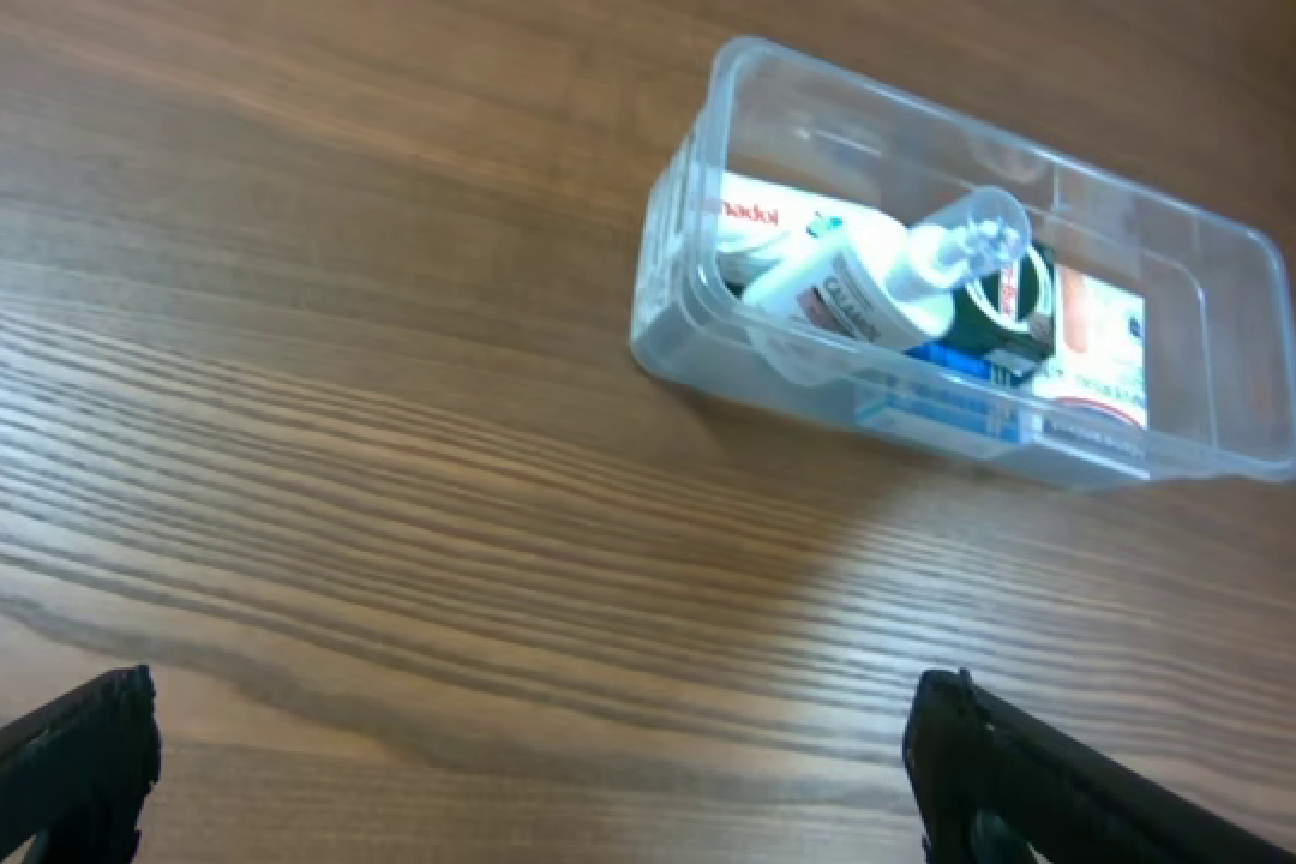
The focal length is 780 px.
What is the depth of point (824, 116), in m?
0.35
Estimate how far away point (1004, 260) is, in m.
0.29
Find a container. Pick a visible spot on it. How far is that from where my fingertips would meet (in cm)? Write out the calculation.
Where the fingertips would meet: at (530, 708), depth ≈ 9.5 cm
Container: at (805, 128), depth ≈ 36.3 cm
Forward = object depth - fingertip depth = 36.3 - 9.5 = 26.8 cm
Right of the fingertips ≈ 12.6 cm
Down from the fingertips ≈ -17.6 cm
Straight-line distance = √(forward² + right² + down²) = √(26.8² + 12.6² + (-17.6)²) = 34.4 cm
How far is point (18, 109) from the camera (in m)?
0.34
